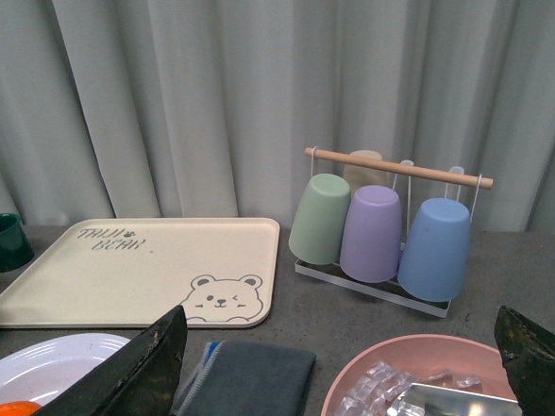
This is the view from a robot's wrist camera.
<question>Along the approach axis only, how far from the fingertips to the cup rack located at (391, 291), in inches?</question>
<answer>12.9 in.</answer>
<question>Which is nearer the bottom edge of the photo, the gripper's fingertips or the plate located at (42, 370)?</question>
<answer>The plate located at (42, 370).</answer>
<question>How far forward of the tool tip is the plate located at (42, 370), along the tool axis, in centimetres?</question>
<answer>19.3 cm.</answer>
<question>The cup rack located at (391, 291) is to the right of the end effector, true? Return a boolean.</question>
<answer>True</answer>
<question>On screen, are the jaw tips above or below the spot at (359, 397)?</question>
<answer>Above.</answer>
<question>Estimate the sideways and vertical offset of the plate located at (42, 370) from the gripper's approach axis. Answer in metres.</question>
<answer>0.286 m left; 0.259 m down.</answer>
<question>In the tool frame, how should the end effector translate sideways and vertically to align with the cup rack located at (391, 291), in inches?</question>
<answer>4.4 in right; 10.2 in down.</answer>
